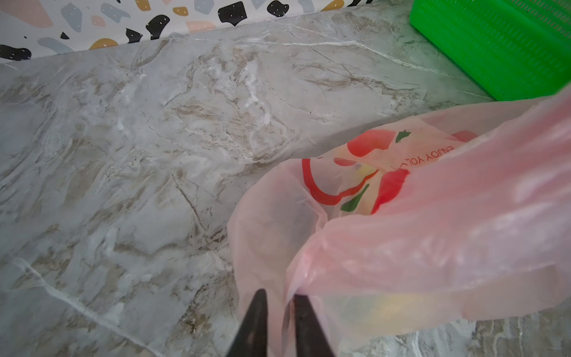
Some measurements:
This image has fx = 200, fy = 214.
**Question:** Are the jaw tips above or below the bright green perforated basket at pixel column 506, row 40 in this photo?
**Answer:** Below

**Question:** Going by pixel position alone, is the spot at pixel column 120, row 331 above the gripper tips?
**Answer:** No

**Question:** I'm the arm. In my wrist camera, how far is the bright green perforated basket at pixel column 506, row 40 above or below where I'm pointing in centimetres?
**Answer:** Up by 13.6 cm

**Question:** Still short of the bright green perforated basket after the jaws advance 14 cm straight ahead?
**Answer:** Yes

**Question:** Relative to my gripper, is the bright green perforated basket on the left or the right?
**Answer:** Right

